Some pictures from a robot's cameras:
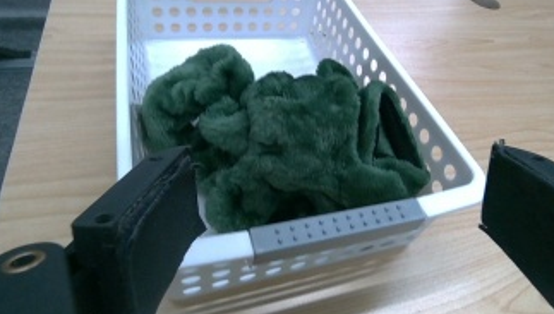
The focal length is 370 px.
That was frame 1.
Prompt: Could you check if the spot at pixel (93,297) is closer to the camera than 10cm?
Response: Yes.

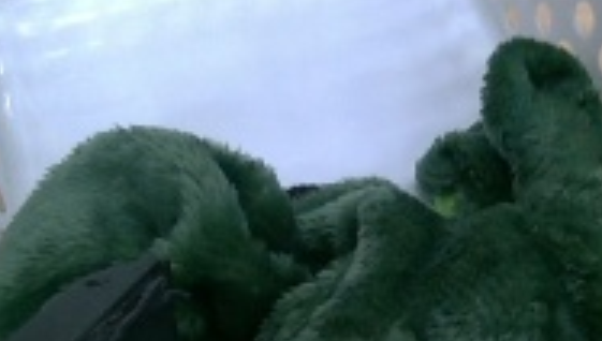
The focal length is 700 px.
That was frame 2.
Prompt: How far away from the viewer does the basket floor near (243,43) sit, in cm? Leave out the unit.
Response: 23.2

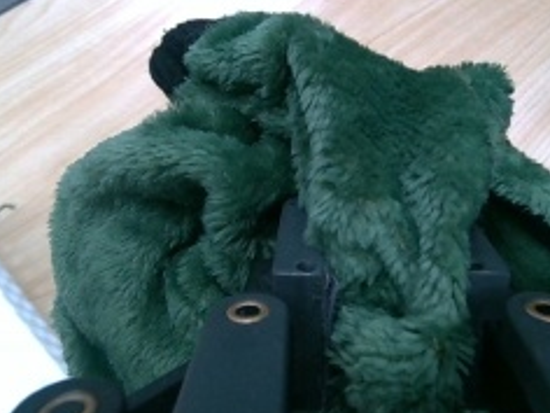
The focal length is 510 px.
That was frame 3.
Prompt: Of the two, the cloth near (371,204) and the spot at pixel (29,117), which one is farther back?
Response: spot at pixel (29,117)

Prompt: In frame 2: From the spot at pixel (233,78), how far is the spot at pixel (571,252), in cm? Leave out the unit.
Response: 14.1

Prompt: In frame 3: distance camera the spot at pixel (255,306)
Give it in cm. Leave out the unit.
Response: 7.6

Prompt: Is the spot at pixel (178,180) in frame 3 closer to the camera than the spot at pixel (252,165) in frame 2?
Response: Yes.

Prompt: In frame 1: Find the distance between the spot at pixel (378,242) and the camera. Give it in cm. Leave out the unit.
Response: 21.2

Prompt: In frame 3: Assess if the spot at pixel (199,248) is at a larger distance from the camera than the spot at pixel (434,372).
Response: Yes.

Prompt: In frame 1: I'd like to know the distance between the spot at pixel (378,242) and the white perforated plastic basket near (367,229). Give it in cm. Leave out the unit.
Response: 6.0

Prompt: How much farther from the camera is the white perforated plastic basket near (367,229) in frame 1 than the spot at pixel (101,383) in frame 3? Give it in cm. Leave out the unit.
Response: 9.2

